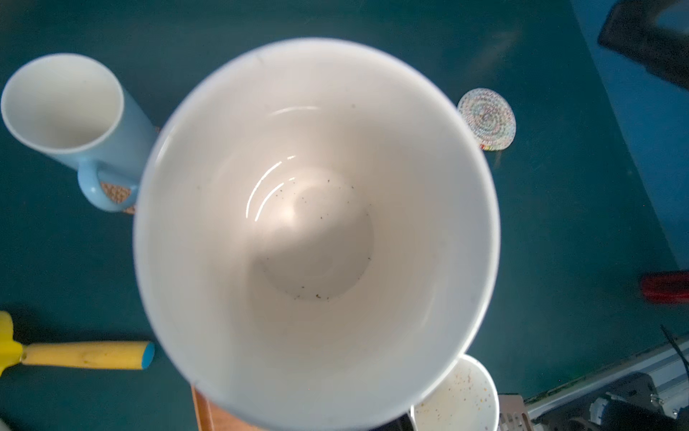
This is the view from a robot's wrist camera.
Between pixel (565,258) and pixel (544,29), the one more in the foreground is pixel (565,258).
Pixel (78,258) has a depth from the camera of 269 millimeters.
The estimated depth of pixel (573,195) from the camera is 404 millimeters.
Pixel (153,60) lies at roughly 320 millimeters from the camera.
